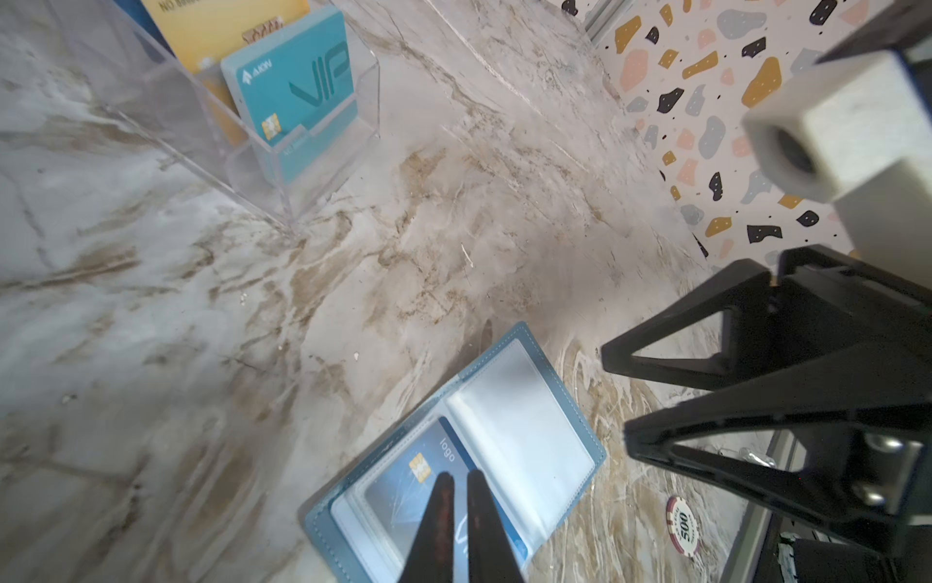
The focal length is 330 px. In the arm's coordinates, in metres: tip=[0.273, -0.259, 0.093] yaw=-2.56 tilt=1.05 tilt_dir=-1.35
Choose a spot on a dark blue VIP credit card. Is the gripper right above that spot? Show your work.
Dark blue VIP credit card: at (399, 490)
Going straight down, the gripper lands at: (372, 494)
Offset right in the picture ≈ 0.013 m
Offset up in the picture ≈ 0.001 m
Picture right, in the arm's axes = (cos(yaw), sin(yaw)) = (cos(-2.56), sin(-2.56)) = (-0.836, -0.549)
Picture up, in the arm's axes = (-sin(yaw), cos(yaw)) = (0.549, -0.836)
Move = offset right · picture right + offset up · picture up = 0.013 · (-0.836, -0.549) + 0.001 · (0.549, -0.836) = (-0.010, -0.008) m
Target = tip + move = (0.273, -0.259) + (-0.010, -0.008) = (0.263, -0.267) m
Length of the move = √((-0.010)² + (-0.008)²) = 0.013 m
Lined up (within 0.02 m)? 0.013 < 0.02, so yes
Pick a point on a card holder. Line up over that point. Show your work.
Card holder: at (506, 407)
Going straight down, the gripper lands at: (372, 494)
Offset right in the picture ≈ 0.078 m
Offset up in the picture ≈ 0.042 m
Picture right, in the arm's axes = (cos(yaw), sin(yaw)) = (cos(-2.56), sin(-2.56)) = (-0.836, -0.549)
Picture up, in the arm's axes = (-sin(yaw), cos(yaw)) = (0.549, -0.836)
Move = offset right · picture right + offset up · picture up = 0.078 · (-0.836, -0.549) + 0.042 · (0.549, -0.836) = (-0.042, -0.078) m
Target = tip + move = (0.273, -0.259) + (-0.042, -0.078) = (0.231, -0.337) m
Length of the move = √((-0.042)² + (-0.078)²) = 0.089 m
Already lined up (within 0.02 m)? 0.089 ≥ 0.02, so no
